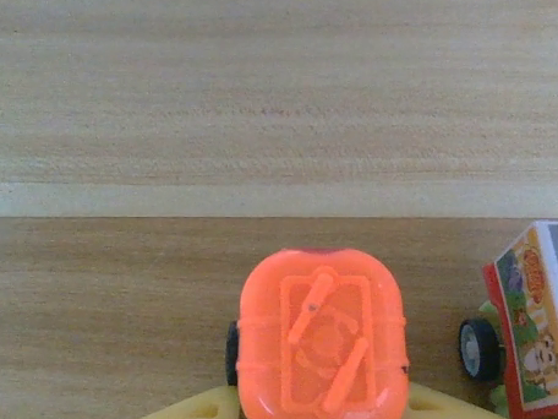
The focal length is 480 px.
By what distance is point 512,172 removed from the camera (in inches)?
4.89

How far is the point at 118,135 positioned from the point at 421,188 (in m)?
0.08

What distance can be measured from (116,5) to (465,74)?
11.4 centimetres

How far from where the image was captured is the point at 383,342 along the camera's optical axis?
67mm

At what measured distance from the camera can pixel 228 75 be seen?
0.475ft

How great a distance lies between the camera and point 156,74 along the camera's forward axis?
146 millimetres

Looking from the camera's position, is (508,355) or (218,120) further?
(218,120)

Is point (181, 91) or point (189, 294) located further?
point (181, 91)

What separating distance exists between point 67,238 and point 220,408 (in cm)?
6.4

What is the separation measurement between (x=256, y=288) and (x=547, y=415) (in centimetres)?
5.2

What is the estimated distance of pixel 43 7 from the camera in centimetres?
16.3

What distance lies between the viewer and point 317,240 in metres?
0.12

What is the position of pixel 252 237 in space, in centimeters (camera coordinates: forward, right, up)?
(11.8, -0.6, -0.7)

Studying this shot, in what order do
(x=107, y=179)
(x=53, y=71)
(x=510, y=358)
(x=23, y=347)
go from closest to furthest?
(x=510, y=358) < (x=23, y=347) < (x=107, y=179) < (x=53, y=71)

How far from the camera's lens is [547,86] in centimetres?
13.9

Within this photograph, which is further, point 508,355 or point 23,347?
point 23,347

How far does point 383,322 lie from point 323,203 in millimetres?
56

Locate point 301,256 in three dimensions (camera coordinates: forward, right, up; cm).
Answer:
(7.4, 0.4, -0.7)

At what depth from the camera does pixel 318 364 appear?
0.214ft

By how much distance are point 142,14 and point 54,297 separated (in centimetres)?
9.6

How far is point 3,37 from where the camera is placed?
156 mm

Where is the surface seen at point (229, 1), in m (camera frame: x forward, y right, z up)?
(0.161, -0.016, 0.068)

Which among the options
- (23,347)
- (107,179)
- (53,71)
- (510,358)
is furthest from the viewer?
(53,71)
